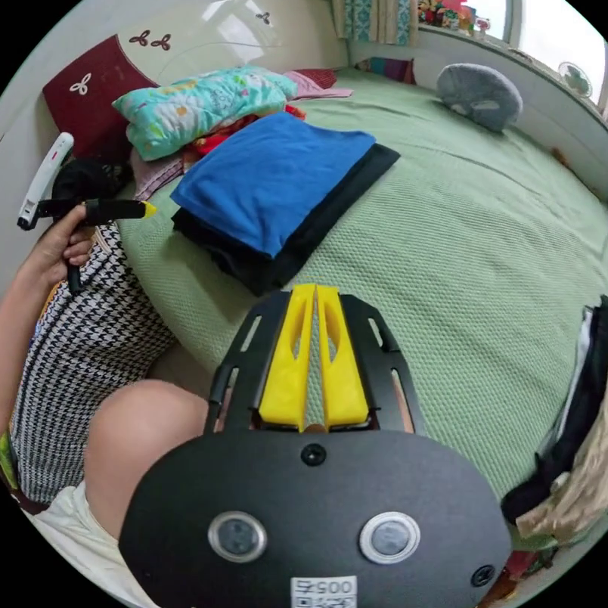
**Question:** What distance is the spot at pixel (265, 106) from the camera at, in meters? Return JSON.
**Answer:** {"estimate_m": 0.474}

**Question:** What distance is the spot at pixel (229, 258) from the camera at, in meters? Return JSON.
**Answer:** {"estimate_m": 0.312}

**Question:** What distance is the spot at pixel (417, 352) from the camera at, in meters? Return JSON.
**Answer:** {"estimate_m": 0.273}

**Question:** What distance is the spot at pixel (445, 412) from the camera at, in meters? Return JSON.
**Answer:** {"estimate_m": 0.234}

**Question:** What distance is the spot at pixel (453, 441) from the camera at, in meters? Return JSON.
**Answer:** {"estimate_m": 0.217}

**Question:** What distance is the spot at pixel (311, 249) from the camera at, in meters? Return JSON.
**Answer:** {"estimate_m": 0.337}

